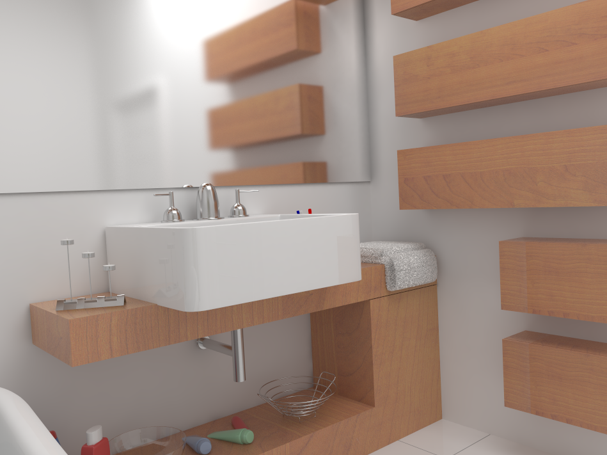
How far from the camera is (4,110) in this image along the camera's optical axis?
64.7 inches

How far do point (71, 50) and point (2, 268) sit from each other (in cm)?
70

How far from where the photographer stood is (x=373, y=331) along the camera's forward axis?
217 centimetres

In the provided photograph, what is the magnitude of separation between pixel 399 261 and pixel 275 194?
0.56 metres

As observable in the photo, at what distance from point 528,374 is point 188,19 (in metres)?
1.73

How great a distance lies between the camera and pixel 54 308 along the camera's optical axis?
159 cm

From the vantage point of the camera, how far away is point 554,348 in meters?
1.89

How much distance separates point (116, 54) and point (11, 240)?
69 cm

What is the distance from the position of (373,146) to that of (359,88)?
0.27m

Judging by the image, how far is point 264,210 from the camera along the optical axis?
2273mm

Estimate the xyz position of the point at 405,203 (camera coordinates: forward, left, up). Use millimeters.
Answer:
(2316, -414, 99)

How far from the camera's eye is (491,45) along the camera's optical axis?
1974 millimetres

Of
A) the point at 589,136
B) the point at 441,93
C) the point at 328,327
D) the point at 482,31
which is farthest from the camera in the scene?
the point at 328,327

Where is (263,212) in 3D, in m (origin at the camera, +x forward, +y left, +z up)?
(2.27, 0.16, 0.06)

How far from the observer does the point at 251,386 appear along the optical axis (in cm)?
224

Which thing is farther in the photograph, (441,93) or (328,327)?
(328,327)

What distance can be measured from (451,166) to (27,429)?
1628 mm

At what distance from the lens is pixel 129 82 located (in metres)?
1.89

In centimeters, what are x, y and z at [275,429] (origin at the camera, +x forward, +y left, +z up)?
(202, 10, -72)

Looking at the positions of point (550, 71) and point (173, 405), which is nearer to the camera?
point (550, 71)

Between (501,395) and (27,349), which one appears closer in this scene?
(27,349)

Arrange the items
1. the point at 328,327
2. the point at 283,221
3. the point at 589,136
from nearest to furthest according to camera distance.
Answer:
the point at 283,221
the point at 589,136
the point at 328,327

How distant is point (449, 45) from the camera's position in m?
2.10
